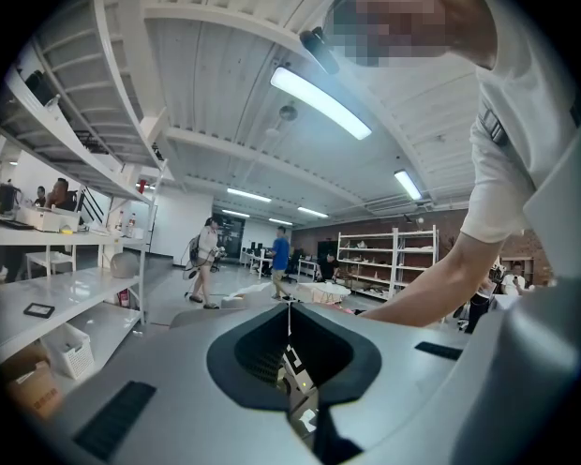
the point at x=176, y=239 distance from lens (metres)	4.32
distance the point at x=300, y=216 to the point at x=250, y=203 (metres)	1.97
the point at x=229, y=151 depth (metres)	2.30
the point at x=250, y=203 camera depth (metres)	5.16
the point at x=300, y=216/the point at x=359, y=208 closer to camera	point at x=359, y=208
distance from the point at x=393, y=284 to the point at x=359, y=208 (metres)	2.65
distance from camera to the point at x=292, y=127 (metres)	1.94
